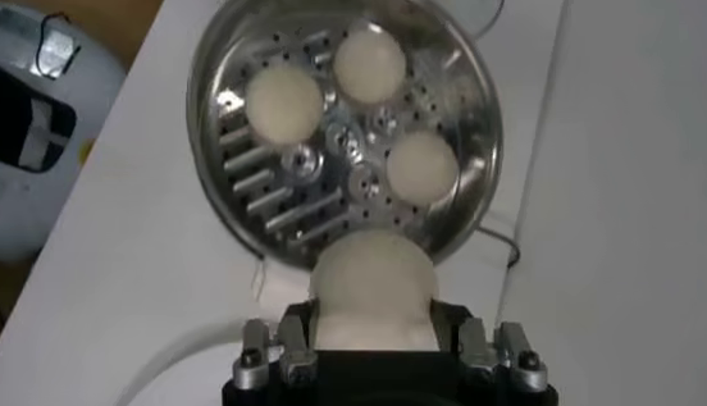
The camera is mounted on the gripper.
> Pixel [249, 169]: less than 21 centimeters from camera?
No.
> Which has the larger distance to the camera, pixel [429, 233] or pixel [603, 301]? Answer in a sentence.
It would be pixel [603, 301].
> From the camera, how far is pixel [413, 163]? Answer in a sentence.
Its depth is about 43.0 centimeters.
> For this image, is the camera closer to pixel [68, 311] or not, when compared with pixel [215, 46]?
No.
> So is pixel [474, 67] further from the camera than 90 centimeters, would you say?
No.
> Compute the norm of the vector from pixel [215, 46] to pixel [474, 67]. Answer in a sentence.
It comes to 24.9 centimeters.
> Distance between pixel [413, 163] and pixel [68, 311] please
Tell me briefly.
About 42.2 centimeters, straight-line.
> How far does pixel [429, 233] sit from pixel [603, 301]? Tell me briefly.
Close to 38.1 centimeters.
